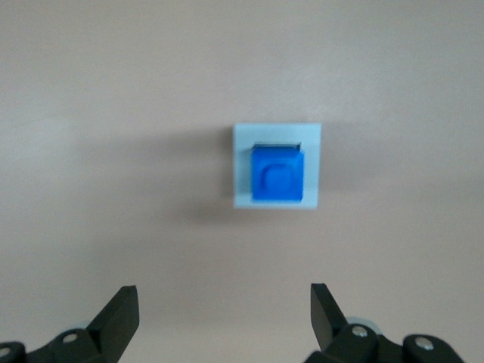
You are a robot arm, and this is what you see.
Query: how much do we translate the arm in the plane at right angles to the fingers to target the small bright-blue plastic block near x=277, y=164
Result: Right 3.9 centimetres, up 5.4 centimetres
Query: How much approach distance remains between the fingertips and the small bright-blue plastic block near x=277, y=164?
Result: 12.0 centimetres
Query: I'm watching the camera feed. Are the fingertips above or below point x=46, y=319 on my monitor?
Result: Above
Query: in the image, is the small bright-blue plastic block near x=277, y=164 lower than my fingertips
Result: No
